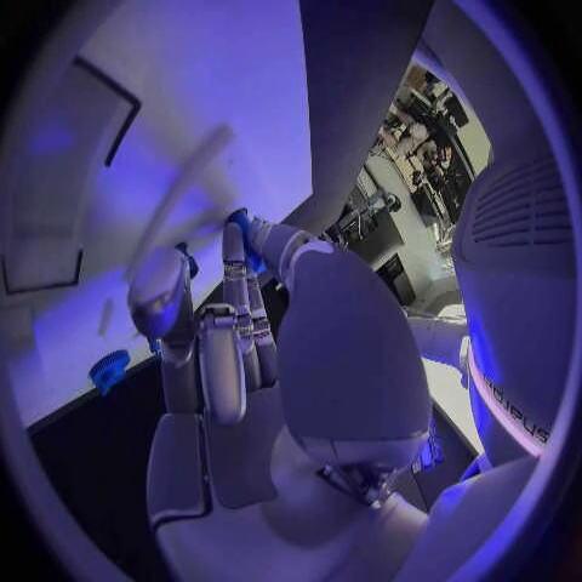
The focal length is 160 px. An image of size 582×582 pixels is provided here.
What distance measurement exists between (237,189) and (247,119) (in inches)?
1.75

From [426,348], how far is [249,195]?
0.49 metres

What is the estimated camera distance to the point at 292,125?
89 mm

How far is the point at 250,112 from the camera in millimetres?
63

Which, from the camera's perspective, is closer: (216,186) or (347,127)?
(216,186)

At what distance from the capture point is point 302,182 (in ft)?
0.56

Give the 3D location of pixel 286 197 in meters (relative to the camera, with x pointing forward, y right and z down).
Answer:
(0.172, 0.000, -0.084)

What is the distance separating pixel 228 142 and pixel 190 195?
1.26 inches

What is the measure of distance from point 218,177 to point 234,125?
0.092 feet

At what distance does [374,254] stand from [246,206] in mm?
1436

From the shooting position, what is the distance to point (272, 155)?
0.335ft

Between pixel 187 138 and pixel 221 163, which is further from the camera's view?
pixel 221 163

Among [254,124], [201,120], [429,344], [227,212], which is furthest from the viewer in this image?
[429,344]

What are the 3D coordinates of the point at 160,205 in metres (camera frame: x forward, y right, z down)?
(0.066, -0.066, -0.036)

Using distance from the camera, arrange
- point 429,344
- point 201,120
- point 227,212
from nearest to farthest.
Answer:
1. point 201,120
2. point 227,212
3. point 429,344

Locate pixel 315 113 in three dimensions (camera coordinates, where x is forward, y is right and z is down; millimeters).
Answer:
(91, 21, -104)

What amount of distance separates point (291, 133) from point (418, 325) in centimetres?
46.9

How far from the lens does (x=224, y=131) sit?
2.50 inches

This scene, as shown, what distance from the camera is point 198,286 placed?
0.615 feet

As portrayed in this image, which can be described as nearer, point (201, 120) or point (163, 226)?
point (201, 120)

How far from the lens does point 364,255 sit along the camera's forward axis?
134.3 cm

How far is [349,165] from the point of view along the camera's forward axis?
22.0 cm

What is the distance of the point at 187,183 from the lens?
0.07m
